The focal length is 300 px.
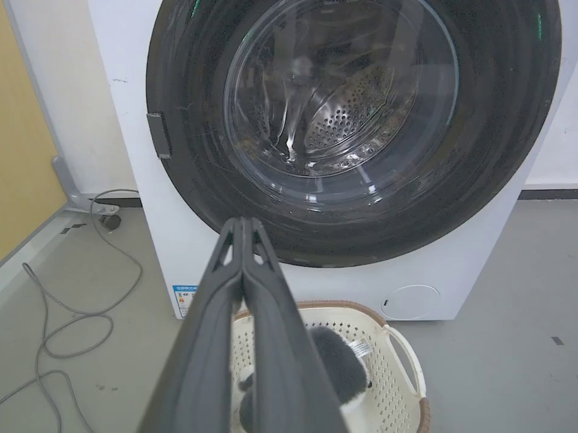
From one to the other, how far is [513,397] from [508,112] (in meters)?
0.528

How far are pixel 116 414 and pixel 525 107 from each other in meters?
0.812

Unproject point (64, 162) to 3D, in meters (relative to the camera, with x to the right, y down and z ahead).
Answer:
(-0.807, -0.196, 0.952)

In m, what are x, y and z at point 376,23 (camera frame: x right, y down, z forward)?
(0.110, -0.243, 0.375)

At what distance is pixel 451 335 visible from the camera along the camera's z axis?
69.6 centimetres

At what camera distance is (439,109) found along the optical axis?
17.10 inches

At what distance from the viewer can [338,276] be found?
593 mm

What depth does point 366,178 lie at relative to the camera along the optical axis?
1.652 ft

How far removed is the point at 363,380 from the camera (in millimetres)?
502

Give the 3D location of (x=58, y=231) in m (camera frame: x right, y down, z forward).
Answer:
(-0.852, 0.057, 0.981)

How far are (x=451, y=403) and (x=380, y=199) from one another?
16.29 inches

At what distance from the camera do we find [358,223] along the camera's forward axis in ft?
1.588

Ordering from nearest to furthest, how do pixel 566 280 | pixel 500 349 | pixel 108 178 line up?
pixel 500 349, pixel 566 280, pixel 108 178

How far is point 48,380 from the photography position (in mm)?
560

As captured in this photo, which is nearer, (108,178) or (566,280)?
(566,280)

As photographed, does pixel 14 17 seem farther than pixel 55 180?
No

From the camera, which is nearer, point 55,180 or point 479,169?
point 479,169

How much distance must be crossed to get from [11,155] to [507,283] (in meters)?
1.431

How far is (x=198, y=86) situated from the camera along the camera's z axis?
36.6 centimetres

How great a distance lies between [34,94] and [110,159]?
0.304 metres

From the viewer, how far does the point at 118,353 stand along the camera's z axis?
624 mm

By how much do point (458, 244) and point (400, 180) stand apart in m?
0.185

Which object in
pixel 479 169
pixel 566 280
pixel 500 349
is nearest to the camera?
pixel 479 169
